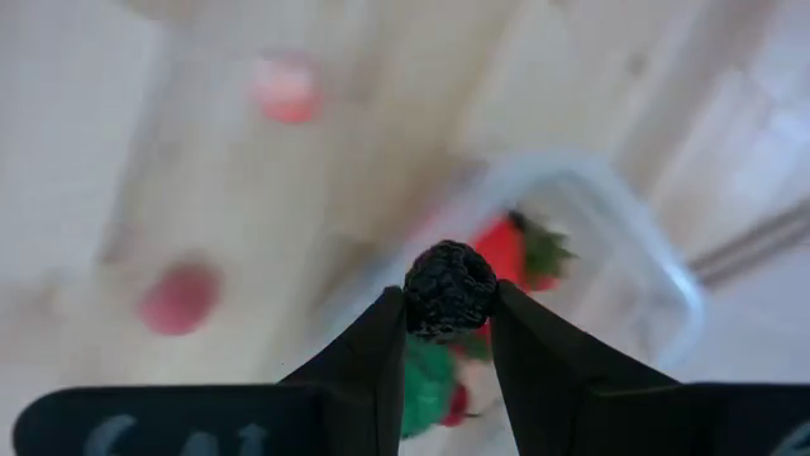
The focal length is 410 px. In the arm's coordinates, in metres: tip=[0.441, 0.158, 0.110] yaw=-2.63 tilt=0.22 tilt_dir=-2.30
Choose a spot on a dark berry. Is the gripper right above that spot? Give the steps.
Dark berry: at (451, 290)
Going straight down, the gripper lands at: (447, 303)
Gap right in the image ≈ -0.001 m
Gap up in the image ≈ 0.008 m
Image right, in the arm's axes = (cos(yaw), sin(yaw)) = (cos(-2.63), sin(-2.63)) = (-0.872, -0.490)
Image up, in the arm's axes = (-sin(yaw), cos(yaw)) = (0.490, -0.872)
Move = gap right × image right + gap up × image up = -0.001 × (-0.872, -0.490) + 0.008 × (0.490, -0.872) = (0.005, -0.006) m
Goal = tip + move = (0.441, 0.158) + (0.005, -0.006) = (0.446, 0.152) m
Distance to move = √(0.005² + (-0.006)²) = 0.008 m
Lined up (within 0.02 m)? 0.008 < 0.02, so yes
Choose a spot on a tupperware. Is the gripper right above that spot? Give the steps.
Tupperware: at (633, 241)
Going straight down, the gripper lands at: (447, 303)
Gap right in the image ≈ 0.155 m
Gap up in the image ≈ -0.027 m (as if seen from straight overhead; perspective puts the point's pixel above the landing spot)
Image right, in the arm's axes = (cos(yaw), sin(yaw)) = (cos(-2.63), sin(-2.63)) = (-0.872, -0.490)
Image up, in the arm's axes = (-sin(yaw), cos(yaw)) = (0.490, -0.872)
Move = gap right × image right + gap up × image up = 0.155 × (-0.872, -0.490) + (-0.027) × (0.490, -0.872) = (-0.148, -0.052) m
Goal = tip + move = (0.441, 0.158) + (-0.148, -0.052) = (0.293, 0.106) m
Distance to move = √((-0.148)² + (-0.052)²) = 0.157 m
Lined up (within 0.02 m)? 0.157 ≥ 0.02, so no
